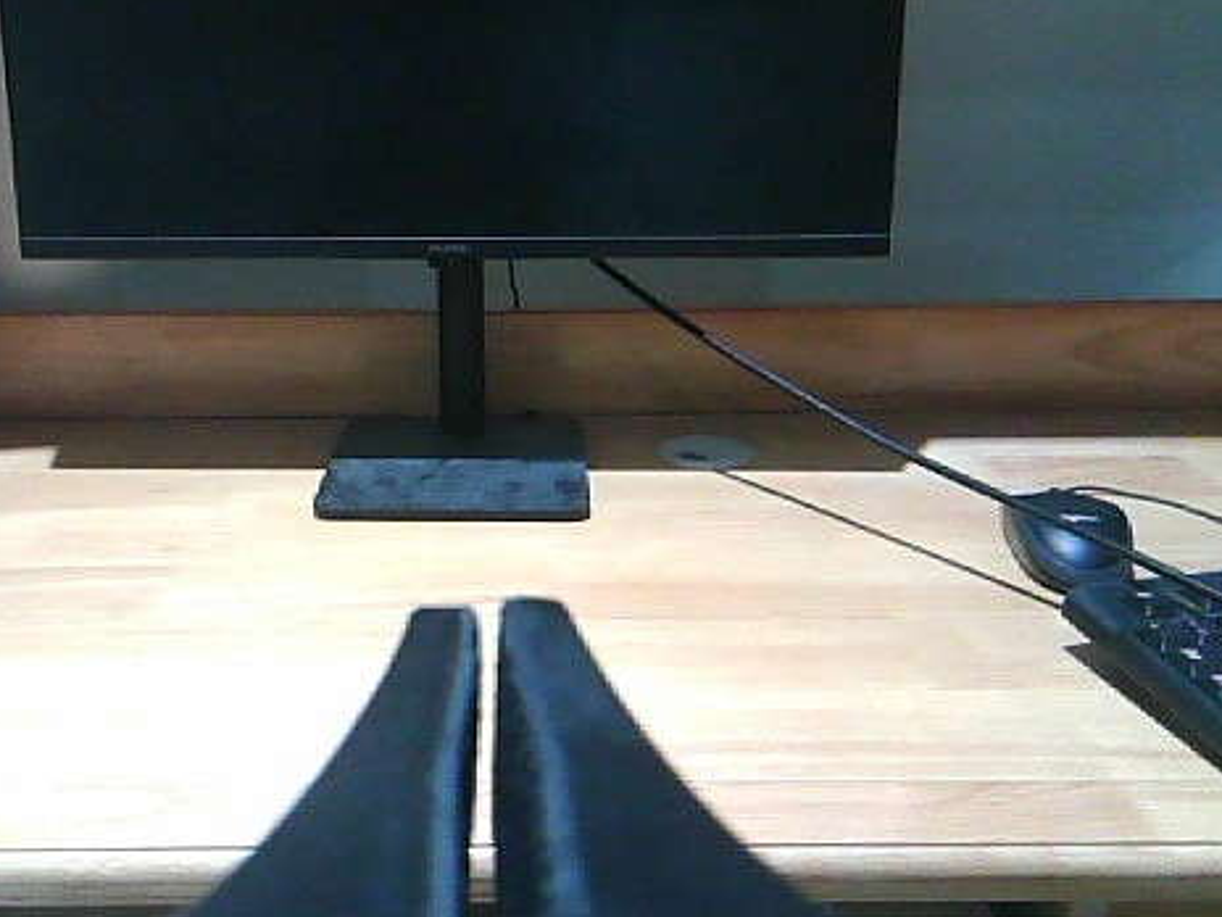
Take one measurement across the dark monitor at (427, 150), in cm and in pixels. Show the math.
Physical size ≈ 54.6 cm
Opposite edges: (11, 150), (894, 150)
Size in the image = 894 - 11 = 883 px
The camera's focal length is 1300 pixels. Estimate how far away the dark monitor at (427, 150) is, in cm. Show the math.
Depth = focal length × physical size / size in the image = 1300 × 54.6 / 883 = 80.4 cm
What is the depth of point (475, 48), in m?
0.80
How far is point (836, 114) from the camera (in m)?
0.81
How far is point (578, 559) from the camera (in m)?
0.75
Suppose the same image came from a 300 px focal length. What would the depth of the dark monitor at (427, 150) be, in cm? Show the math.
Depth = focal length × physical size / size in the image = 300 × 54.6 / 883 = 18.6 cm
